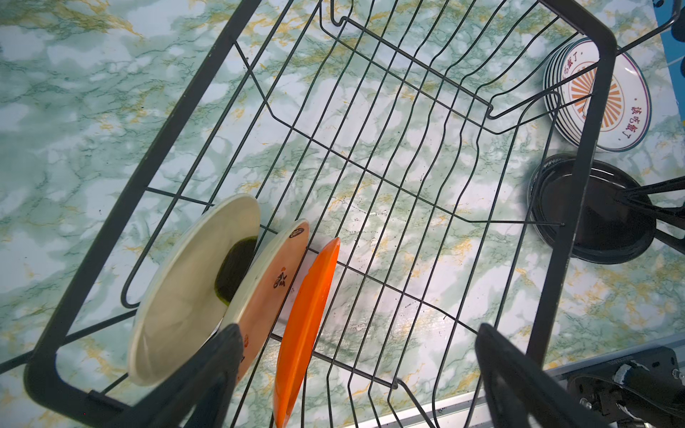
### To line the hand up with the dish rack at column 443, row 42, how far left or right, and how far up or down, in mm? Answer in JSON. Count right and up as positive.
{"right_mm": 141, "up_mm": 125}

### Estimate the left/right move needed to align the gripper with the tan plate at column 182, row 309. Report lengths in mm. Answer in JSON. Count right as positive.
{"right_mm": -137}

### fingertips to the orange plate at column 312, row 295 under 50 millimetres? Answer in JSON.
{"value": false}

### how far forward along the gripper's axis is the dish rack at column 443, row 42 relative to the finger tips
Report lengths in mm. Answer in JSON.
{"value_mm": 382}

